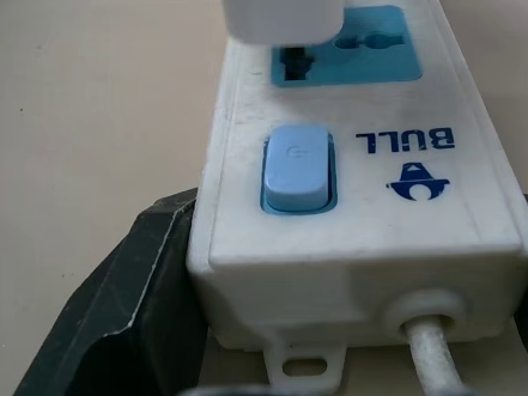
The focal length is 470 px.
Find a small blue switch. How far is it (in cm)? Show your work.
Position in the image: (295, 176)
Edges: (265, 168), (329, 168)
Size in pixels = 329 - 265 = 64 px
Actual size ≈ 1.1 cm
Distance = focal length · actual size / size in pixels = 470 · 1.1 / 64 = 8.1 cm
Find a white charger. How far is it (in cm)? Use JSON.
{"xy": [364, 218], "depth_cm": 7.5}
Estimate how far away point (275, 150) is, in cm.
8.1
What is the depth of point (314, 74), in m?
0.10
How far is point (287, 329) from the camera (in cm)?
8.1
